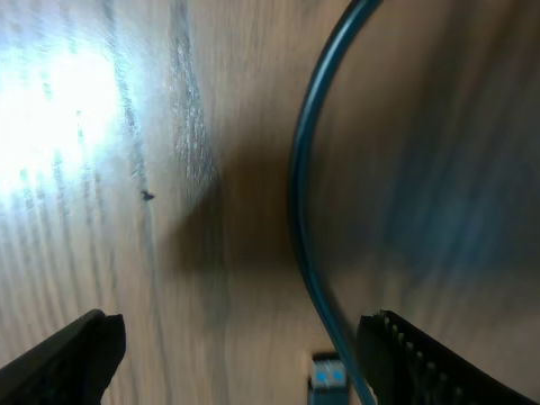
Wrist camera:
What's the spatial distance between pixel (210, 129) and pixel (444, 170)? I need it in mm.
It's about 68 millimeters.
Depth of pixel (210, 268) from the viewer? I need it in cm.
Estimated at 11.7 centimeters.
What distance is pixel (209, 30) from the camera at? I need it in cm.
8.8 centimeters.
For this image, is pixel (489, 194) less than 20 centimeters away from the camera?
Yep
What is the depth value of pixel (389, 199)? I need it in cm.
Maybe 11.1 centimeters.
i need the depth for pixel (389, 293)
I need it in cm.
Somewhere near 12.6 centimeters.
